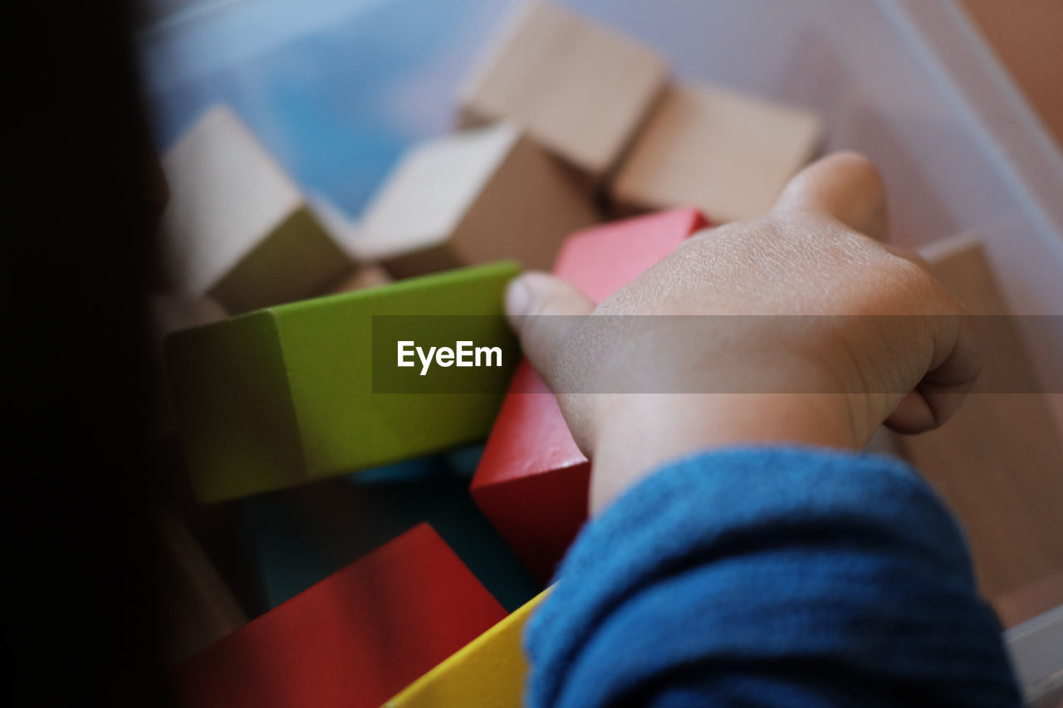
**Estimate the camera's range to the green wooden block near (326, 386).**
6.1 inches

**the depth at the red wooden block near (531, 417)?**
6.0 inches

**Which is at a greater distance from the camera, the point at (730, 289) or the point at (485, 554)?**
the point at (485, 554)

**At what distance from the camera does the point at (376, 451) appear?**
6.3 inches

